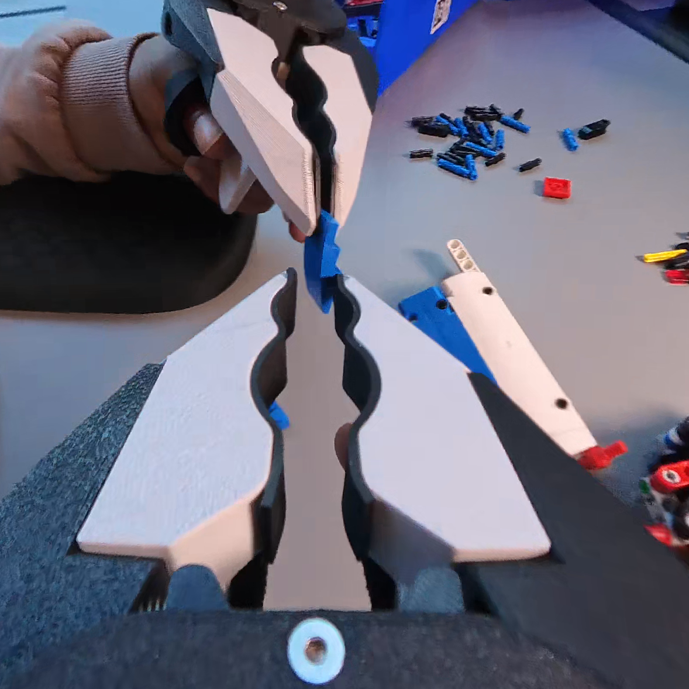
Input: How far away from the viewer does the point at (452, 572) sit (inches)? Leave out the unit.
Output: 2.5
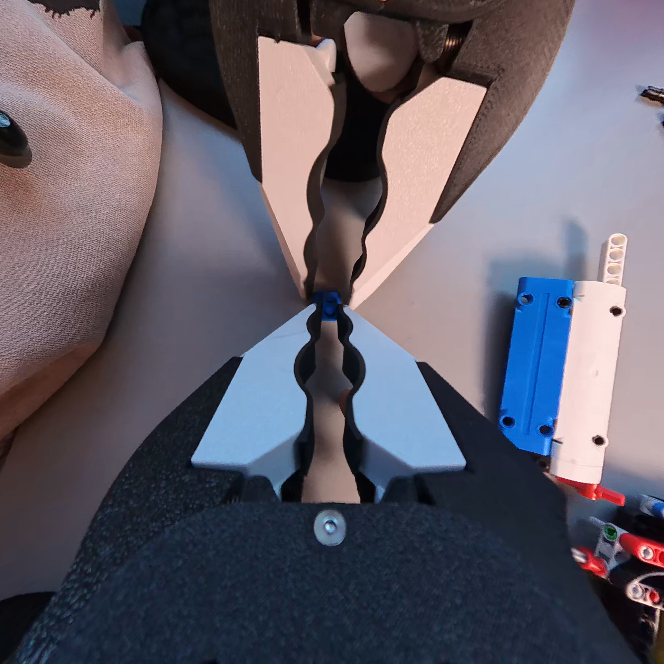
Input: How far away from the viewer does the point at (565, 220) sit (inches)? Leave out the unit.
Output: 6.5
